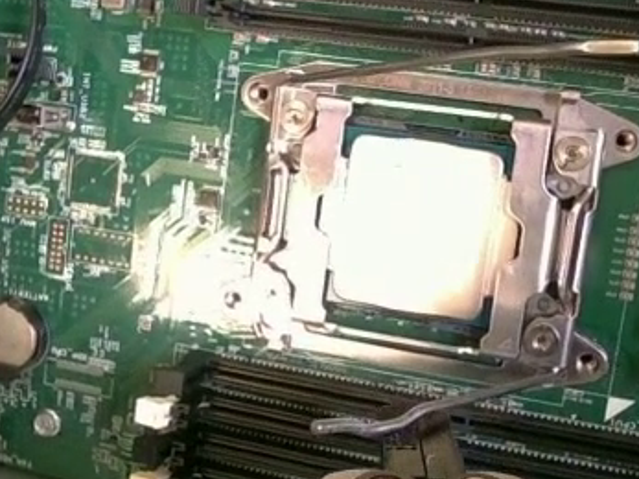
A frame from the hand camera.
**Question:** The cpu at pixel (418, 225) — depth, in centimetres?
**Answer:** Approx. 17.9cm.

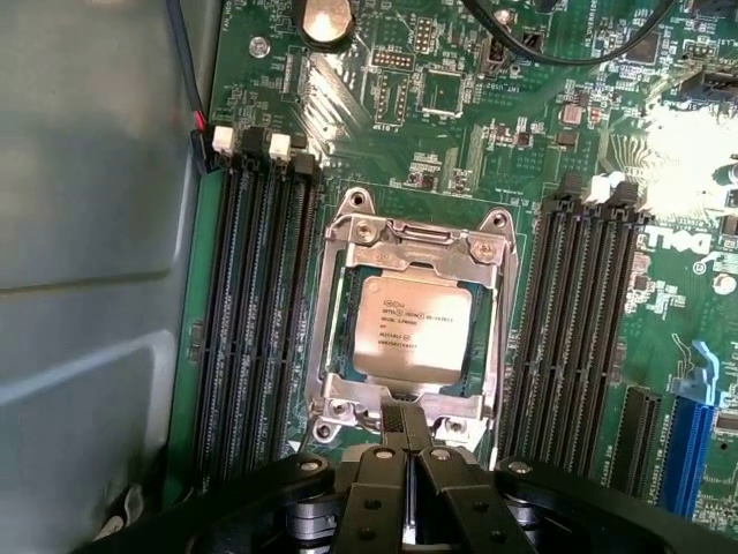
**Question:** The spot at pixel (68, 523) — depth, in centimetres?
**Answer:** Approx. 13.3cm.

